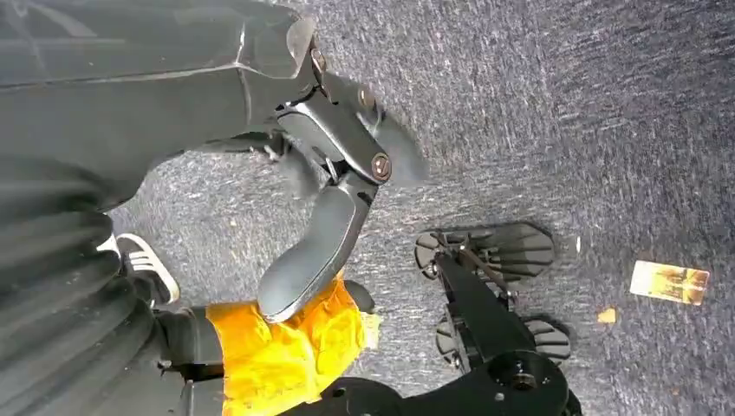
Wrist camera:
> What's the minimum gripper opening that fits around the card? (in cm)
5.1
